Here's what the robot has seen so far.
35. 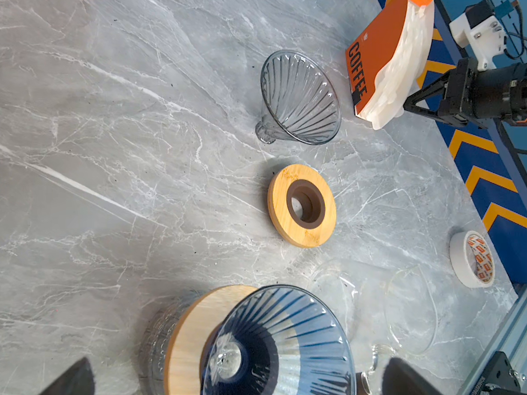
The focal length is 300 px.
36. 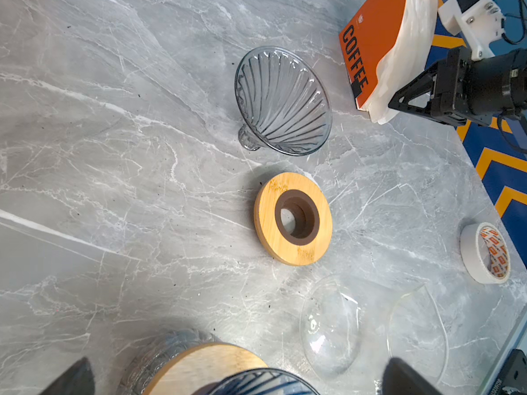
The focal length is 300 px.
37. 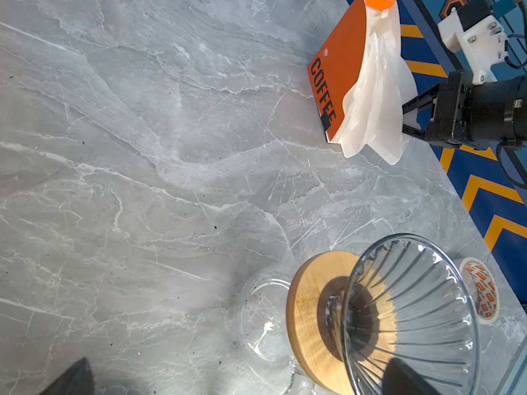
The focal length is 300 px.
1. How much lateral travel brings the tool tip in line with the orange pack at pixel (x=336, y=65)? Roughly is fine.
Around 5 in right.
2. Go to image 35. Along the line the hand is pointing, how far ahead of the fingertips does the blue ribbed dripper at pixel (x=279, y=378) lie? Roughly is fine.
About 3 in, forward only.
